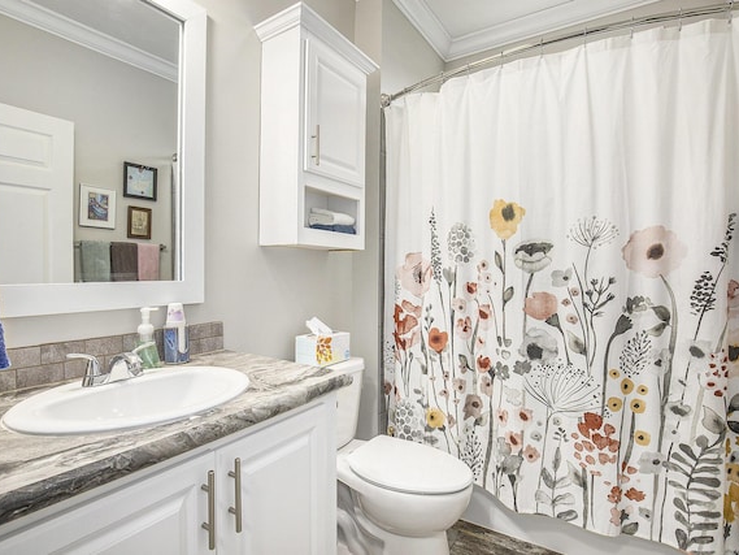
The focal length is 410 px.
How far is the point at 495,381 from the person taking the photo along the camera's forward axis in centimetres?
178

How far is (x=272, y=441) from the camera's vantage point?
38.2 inches

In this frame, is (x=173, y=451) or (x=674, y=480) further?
(x=674, y=480)

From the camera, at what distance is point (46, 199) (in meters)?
1.03

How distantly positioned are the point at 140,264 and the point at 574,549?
1988 millimetres

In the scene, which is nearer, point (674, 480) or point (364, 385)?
point (674, 480)

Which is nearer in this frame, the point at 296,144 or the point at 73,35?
the point at 73,35

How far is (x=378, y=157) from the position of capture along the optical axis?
2.14 meters

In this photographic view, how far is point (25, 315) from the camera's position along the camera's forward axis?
980 millimetres

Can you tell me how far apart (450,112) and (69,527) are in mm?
1909

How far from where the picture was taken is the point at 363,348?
2.16 m

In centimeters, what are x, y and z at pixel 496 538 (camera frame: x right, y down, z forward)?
(57, 117, 184)

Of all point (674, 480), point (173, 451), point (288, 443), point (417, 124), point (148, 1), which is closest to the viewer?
point (173, 451)

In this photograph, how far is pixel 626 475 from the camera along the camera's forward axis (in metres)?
1.55

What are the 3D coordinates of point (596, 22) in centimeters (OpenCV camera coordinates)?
(128, -144, 234)

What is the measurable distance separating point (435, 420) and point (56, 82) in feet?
6.14

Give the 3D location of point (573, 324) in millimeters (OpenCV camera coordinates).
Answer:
(795, 183, 1613)

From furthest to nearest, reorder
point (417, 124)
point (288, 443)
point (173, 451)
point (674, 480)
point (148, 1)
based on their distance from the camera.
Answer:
point (417, 124) → point (674, 480) → point (148, 1) → point (288, 443) → point (173, 451)

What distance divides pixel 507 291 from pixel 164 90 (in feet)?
4.84

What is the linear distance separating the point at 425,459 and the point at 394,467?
14 centimetres

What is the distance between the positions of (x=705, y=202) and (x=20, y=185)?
205cm

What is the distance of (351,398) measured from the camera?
1.75 meters

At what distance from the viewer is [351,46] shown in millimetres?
1681
